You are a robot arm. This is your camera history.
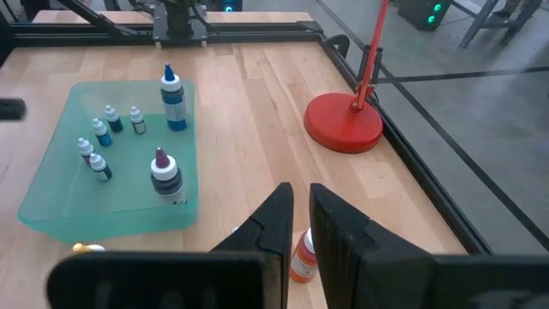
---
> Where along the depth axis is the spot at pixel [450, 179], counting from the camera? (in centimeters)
Approx. 177.9cm.
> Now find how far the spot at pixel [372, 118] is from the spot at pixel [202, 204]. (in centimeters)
Approx. 34.5cm.
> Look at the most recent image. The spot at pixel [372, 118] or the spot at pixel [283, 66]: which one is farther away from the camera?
The spot at pixel [283, 66].
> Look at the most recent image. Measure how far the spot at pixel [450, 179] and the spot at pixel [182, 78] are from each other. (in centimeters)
Approx. 181.6cm.
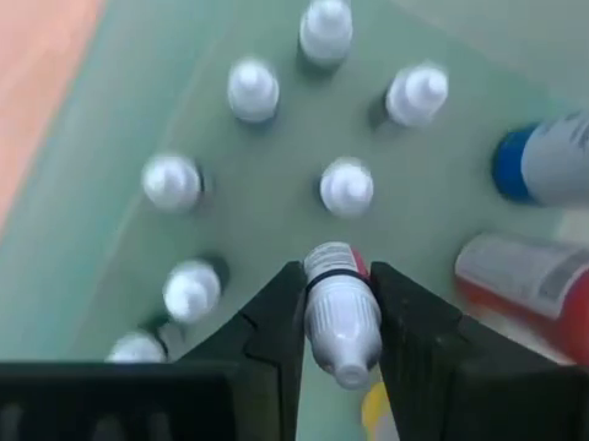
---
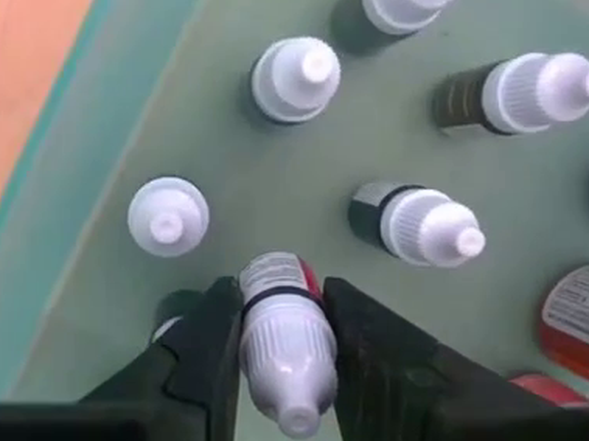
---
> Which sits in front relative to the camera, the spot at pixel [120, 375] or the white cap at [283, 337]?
The spot at pixel [120, 375].
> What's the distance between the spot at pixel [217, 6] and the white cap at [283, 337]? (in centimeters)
Approx. 9.6cm.
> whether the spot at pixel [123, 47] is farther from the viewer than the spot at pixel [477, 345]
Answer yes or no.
No.
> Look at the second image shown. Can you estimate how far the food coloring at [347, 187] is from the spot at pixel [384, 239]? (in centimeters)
Approx. 5.2cm.
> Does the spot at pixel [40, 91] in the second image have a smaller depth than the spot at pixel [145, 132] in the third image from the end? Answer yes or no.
Yes.
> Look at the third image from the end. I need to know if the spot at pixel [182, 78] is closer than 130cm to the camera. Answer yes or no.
Yes.
